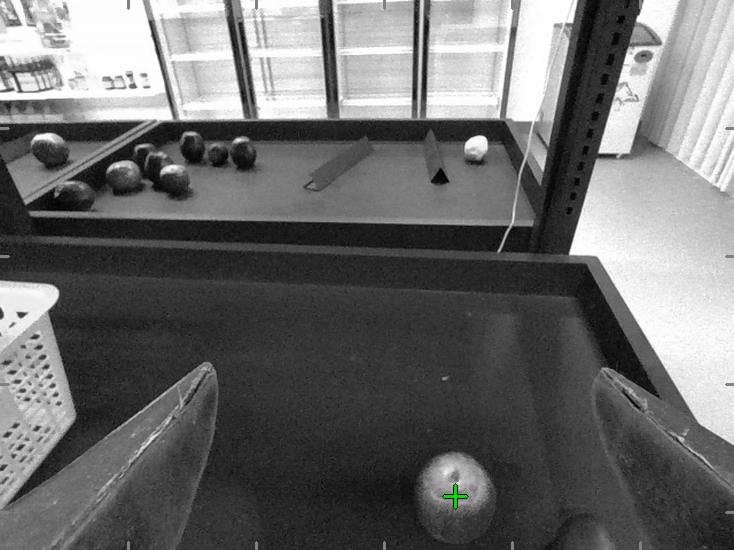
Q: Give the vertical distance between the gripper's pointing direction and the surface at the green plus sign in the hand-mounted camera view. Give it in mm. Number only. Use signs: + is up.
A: -320
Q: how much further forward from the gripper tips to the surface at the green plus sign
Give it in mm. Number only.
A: 192
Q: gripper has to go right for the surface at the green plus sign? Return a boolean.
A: True
